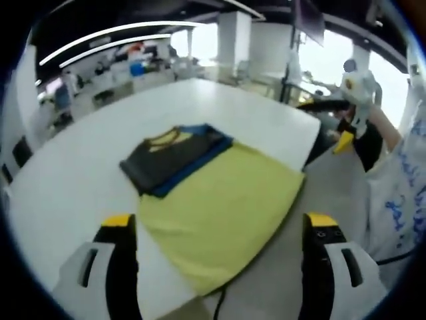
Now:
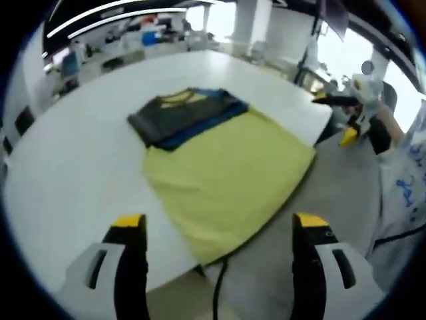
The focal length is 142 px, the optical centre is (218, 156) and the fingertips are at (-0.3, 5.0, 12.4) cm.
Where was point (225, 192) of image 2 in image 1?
[215, 232]
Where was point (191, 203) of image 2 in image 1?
[185, 245]
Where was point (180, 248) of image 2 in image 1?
[179, 283]
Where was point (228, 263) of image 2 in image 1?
[226, 293]
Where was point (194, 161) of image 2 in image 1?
[184, 205]
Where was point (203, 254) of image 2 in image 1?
[200, 288]
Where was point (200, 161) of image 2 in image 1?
[190, 205]
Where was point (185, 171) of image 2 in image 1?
[176, 216]
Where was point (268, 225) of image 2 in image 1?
[259, 256]
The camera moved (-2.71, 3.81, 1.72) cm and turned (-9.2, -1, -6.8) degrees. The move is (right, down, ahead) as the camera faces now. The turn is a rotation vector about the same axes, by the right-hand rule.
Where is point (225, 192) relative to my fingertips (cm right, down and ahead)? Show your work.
Same point in image 1: (215, 232)
Lens distortion: too large to triangulate
Depth by eye ≈ 23.5 cm
Right of the camera = (x − centre x) × depth ÷ focal length = (225 − 218) × 23.5 ÷ 142 = 1.2 cm
Down from the camera = (y − centre y) × depth ÷ focal length = (192 − 156) × 23.5 ÷ 142 = 6.0 cm
Offset = (right, down, depth) − fingertips = (1.2, 6.0, 23.5) − (-0.3, 5.0, 12.4) = (1.5, 1.0, 11.1) cm
Between the fingers? no
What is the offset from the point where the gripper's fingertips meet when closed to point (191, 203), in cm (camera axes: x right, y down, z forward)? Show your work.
Same point in image 1: (185, 245)
Lens distortion: too large to triangulate
Depth by eye ≈ 21.5 cm
Right of the camera ≈ -4.3 cm
Down from the camera ≈ 7.4 cm
Offset = (right, down, depth) − fingertips = (-4.3, 7.4, 21.5) − (-0.3, 5.0, 12.4) = (-4.0, 2.4, 9.1) cm
Between the fingers? no
